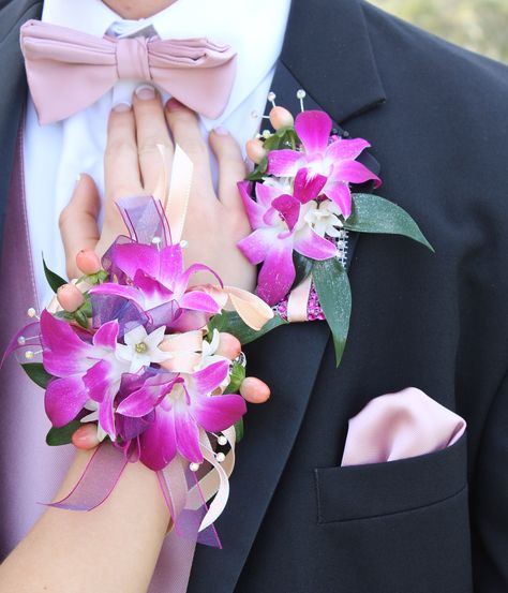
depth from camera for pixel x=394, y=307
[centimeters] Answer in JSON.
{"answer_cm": 78.5}
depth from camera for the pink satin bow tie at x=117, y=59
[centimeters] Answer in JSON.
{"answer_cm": 79.4}
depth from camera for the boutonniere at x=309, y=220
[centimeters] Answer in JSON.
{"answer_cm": 73.6}
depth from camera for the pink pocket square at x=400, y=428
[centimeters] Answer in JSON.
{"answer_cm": 78.5}
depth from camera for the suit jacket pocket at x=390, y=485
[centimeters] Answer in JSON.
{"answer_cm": 78.0}
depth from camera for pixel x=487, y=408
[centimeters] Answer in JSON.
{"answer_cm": 81.3}
